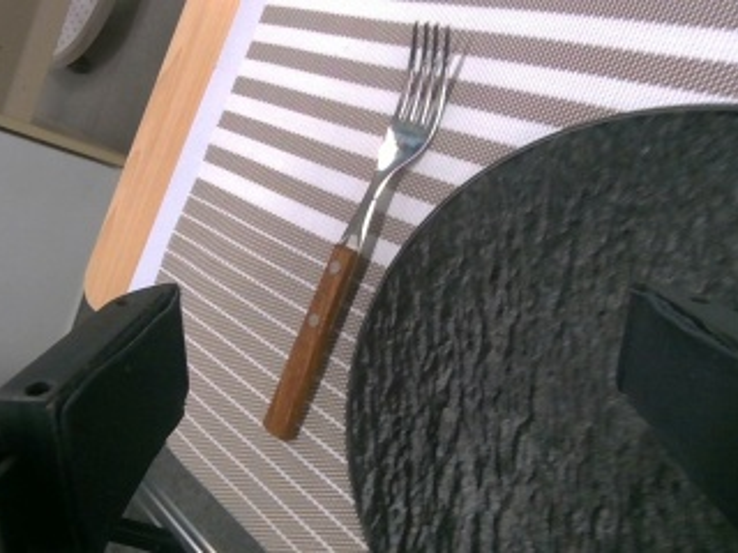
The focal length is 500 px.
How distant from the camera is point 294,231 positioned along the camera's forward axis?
0.263 meters

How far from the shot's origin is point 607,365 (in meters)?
0.170

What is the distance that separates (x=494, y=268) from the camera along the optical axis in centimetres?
18.8

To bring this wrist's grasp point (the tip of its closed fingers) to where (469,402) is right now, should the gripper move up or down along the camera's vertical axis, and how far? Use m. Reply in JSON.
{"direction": "down", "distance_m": 0.039}

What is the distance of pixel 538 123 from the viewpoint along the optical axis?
0.667 ft

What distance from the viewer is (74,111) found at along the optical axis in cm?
168.9

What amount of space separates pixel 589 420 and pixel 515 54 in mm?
149

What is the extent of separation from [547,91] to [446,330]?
10.5 cm

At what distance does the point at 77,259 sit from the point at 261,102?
3.937ft

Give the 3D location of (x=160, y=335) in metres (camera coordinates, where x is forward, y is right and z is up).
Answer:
(0.080, -0.034, -0.010)

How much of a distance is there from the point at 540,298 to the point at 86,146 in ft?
4.477

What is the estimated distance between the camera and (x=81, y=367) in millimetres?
63

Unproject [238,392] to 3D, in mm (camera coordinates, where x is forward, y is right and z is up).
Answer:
(268, -71, -63)

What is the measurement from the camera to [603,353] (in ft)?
0.562

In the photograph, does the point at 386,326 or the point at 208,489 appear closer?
the point at 386,326

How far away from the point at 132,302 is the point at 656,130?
0.161 m

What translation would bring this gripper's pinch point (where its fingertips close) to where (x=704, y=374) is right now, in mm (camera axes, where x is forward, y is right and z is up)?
(-36, 45, -7)

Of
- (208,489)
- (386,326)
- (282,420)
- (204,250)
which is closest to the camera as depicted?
(386,326)

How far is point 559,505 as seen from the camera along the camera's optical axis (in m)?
0.169

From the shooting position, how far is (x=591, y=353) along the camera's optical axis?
0.567 ft

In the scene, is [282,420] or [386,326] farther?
[282,420]

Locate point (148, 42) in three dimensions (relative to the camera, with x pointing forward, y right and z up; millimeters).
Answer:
(1521, -685, 727)

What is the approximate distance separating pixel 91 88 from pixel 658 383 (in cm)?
197.2

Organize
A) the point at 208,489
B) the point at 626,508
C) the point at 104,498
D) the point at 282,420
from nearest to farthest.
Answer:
the point at 104,498, the point at 626,508, the point at 282,420, the point at 208,489

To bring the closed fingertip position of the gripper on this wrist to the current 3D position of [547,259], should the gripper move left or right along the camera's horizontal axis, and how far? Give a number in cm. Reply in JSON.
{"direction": "right", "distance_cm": 5.8}

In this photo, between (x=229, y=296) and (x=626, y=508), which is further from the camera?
(x=229, y=296)

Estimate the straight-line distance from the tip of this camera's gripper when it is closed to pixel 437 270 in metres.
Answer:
0.084
